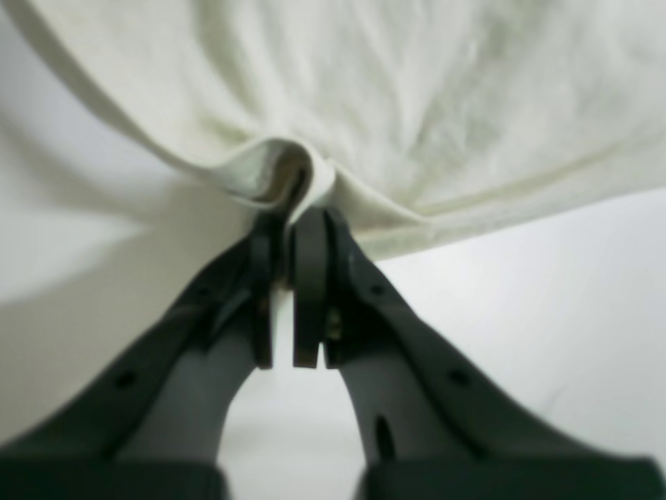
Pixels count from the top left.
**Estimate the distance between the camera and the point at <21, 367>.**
~4.3 inches

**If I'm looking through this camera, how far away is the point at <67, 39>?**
~4.0 inches

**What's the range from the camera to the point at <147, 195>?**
~4.3 inches

